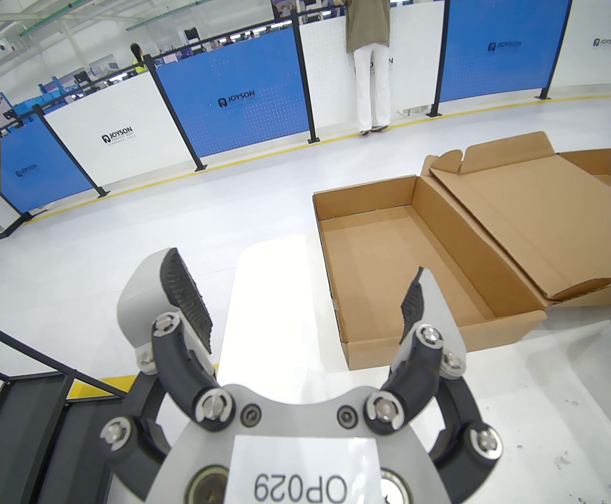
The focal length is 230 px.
[request] Would point [324, 40] be more than 0.87 meters from the camera in this shot? Answer yes or no.
[reply] Yes
[request] Figure out whether point [317, 399] or point [391, 110] is nearer the camera.
[reply] Point [317, 399]
[request] Compare the depth of point [381, 244] and point [144, 148]. Which is farther?
[reply] Point [144, 148]
